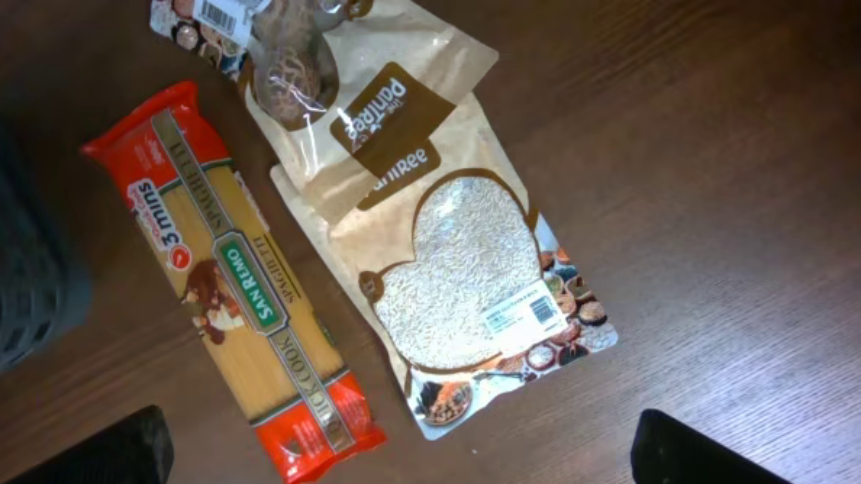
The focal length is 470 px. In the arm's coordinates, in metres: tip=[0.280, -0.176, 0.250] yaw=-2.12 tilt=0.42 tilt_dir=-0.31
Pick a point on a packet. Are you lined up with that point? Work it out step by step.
Packet: pixel (161, 152)
Going straight down, the gripper lands at: (440, 303)
Gap right in the picture ≈ -0.203 m
Gap up in the picture ≈ 0.107 m
Picture right, in the arm's axes = (cos(yaw), sin(yaw)) = (cos(-2.12), sin(-2.12)) = (-0.522, -0.853)
Picture up, in the arm's axes = (-sin(yaw), cos(yaw)) = (0.853, -0.522)
Move = gap right * picture right + gap up * picture up = -0.203 * (-0.522, -0.853) + 0.107 * (0.853, -0.522) = (0.197, 0.117) m
Goal = tip + move = (0.280, -0.176) + (0.197, 0.117) = (0.477, -0.059) m
Length of the move = sqrt(0.197^2 + 0.117^2) = 0.229 m
Lined up (within 0.02 m)? 0.229 >= 0.02, so no
